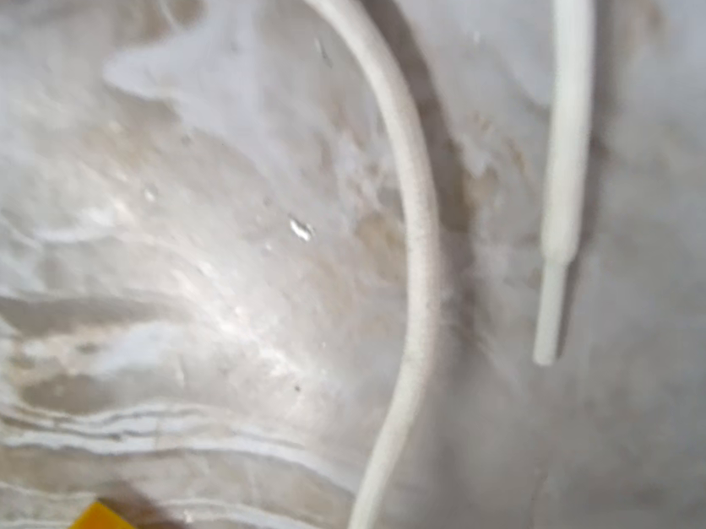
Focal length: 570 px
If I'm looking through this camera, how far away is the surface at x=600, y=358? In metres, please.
Around 0.092 metres.

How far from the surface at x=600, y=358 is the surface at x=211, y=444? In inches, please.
I'd say 2.9 inches.

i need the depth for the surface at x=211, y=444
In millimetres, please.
Looks like 111 millimetres.

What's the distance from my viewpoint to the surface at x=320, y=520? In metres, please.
That's 0.110 metres.

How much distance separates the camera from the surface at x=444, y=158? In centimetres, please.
The surface at x=444, y=158 sits about 9.0 centimetres away.

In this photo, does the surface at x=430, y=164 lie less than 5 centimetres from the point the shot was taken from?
No.

